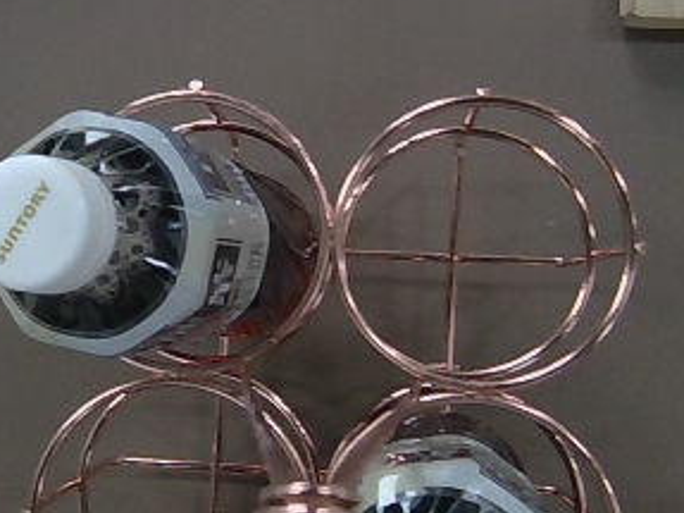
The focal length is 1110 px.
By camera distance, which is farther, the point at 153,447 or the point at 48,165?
the point at 153,447

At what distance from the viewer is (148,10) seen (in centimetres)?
47.1

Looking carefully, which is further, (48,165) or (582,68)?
(582,68)

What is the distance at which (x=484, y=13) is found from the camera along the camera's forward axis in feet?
1.558

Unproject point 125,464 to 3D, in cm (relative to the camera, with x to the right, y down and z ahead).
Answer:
(-9.0, 8.7, 45.6)

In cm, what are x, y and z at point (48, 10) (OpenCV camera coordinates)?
(-12.7, -10.7, 46.9)

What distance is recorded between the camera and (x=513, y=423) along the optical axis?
1.523ft

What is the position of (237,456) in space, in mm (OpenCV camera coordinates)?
(-43, 83, 459)

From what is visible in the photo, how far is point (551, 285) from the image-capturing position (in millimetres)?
468

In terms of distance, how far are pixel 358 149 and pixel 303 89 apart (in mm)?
34

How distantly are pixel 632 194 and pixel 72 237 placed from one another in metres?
0.285

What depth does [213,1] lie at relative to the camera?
0.472 meters

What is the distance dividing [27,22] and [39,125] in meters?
0.046

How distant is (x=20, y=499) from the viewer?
454 mm

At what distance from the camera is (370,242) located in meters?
0.467

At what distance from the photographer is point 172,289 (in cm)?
27.6

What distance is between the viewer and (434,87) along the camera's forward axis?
0.472 m

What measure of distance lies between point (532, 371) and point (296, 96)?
148 mm

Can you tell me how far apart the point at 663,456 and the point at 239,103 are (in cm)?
22.2

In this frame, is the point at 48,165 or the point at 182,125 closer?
the point at 48,165
